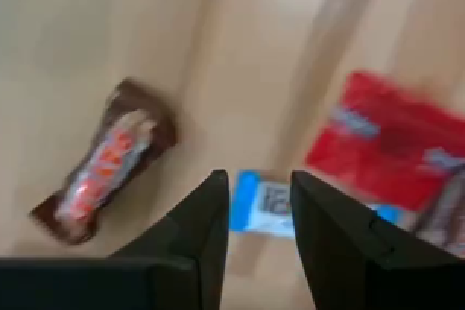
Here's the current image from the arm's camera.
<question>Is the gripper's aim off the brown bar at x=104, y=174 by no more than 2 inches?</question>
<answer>Nope.</answer>
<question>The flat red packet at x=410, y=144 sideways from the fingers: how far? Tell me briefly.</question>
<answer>Just about 3.6 inches right.</answer>
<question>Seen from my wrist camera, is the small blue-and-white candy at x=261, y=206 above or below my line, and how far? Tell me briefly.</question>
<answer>Move 2.2 inches down.</answer>
